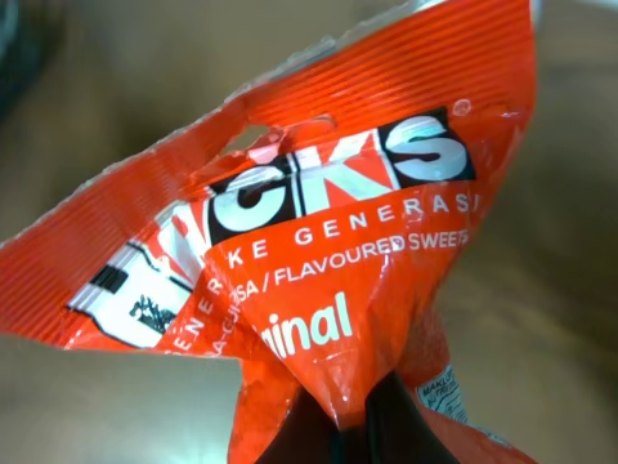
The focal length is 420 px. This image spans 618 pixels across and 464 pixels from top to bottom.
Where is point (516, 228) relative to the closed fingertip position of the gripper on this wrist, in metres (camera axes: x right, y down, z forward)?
(0.164, -0.037, 0.237)

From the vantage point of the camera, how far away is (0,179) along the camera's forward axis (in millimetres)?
406

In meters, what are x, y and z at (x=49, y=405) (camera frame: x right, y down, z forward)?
(-0.198, 0.133, 0.336)

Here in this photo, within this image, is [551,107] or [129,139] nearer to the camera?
[551,107]

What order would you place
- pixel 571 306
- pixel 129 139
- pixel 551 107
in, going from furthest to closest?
1. pixel 129 139
2. pixel 551 107
3. pixel 571 306

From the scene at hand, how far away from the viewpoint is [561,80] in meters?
0.368

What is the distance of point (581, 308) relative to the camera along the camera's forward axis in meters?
0.306

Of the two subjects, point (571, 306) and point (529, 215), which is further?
point (529, 215)

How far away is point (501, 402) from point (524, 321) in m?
0.063

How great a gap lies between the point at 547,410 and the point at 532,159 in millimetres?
204

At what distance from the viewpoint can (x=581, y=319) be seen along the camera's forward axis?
30.4 cm

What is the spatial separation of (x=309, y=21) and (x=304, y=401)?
0.428 meters

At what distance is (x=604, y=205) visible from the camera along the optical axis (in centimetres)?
32.8

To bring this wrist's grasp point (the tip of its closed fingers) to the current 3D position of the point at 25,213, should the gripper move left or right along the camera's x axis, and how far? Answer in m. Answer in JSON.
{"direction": "left", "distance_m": 0.259}

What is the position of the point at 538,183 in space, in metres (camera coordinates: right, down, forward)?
(0.197, -0.041, 0.341)

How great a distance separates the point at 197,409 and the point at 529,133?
1.179ft

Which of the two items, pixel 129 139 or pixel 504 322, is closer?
pixel 504 322

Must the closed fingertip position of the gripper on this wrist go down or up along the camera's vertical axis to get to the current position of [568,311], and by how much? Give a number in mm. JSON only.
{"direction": "down", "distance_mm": 27}

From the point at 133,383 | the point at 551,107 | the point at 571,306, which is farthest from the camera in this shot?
the point at 551,107

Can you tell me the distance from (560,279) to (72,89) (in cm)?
48.1

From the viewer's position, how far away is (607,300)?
0.305m

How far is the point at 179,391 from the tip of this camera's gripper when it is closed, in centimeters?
26.9

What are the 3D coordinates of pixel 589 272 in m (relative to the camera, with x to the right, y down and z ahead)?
(0.223, 0.032, 0.313)

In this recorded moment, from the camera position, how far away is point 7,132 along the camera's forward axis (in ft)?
1.384

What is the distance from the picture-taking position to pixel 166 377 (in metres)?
0.331

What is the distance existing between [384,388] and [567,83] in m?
0.408

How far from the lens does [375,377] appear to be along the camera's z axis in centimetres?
7.4
